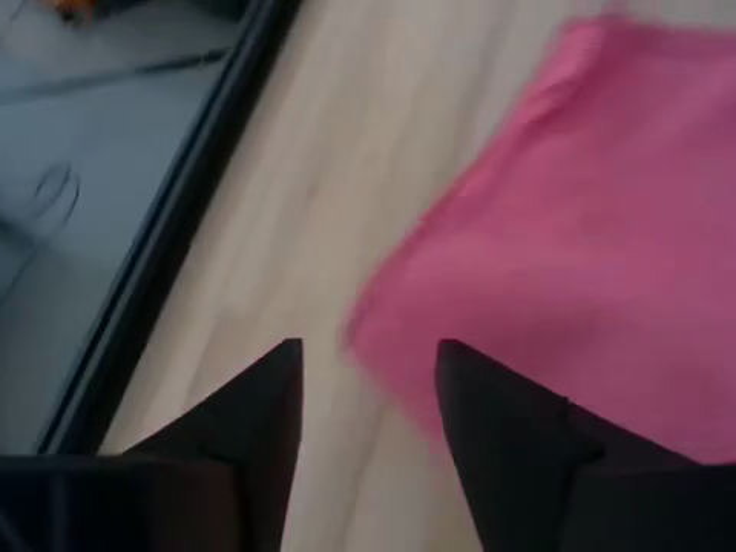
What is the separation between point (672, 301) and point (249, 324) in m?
0.149

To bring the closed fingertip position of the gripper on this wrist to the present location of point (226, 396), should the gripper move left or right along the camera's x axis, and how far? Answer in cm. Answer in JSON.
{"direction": "left", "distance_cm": 2.4}

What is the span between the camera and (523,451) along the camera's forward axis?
7.0cm

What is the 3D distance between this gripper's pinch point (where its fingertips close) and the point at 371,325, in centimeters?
6.7

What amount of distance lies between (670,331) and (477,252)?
2.29 inches

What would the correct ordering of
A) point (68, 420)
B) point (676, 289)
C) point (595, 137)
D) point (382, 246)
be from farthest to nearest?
point (68, 420), point (382, 246), point (595, 137), point (676, 289)

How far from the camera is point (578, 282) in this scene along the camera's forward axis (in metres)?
0.147

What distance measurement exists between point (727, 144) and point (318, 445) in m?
0.154

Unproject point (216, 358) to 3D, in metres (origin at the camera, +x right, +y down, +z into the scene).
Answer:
(-0.064, 0.035, 0.207)

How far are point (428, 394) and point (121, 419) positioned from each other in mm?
147

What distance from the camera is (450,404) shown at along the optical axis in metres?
0.097

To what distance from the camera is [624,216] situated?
0.152 metres

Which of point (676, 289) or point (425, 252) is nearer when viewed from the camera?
point (676, 289)

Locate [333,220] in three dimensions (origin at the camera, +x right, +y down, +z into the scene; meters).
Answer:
(-0.015, -0.023, 0.209)

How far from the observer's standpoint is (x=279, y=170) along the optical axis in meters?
0.238

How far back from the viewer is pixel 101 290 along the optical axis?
242 mm

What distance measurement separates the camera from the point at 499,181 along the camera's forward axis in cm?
17.4

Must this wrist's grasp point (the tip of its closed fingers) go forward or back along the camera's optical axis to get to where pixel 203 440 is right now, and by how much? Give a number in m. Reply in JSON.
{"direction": "back", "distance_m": 0.049}

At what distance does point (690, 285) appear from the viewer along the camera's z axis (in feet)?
0.449

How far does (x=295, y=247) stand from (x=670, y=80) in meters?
0.145

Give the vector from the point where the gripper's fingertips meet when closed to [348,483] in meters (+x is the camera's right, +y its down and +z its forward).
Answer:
(-0.009, 0.047, 0.049)

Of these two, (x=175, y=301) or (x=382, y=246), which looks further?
(x=175, y=301)

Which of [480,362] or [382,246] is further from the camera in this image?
[382,246]

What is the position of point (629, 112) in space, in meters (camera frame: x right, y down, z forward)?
(0.083, -0.052, 0.164)

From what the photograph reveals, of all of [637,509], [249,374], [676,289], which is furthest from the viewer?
[676,289]

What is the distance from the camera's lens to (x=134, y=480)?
0.033 m

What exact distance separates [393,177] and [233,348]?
97 mm
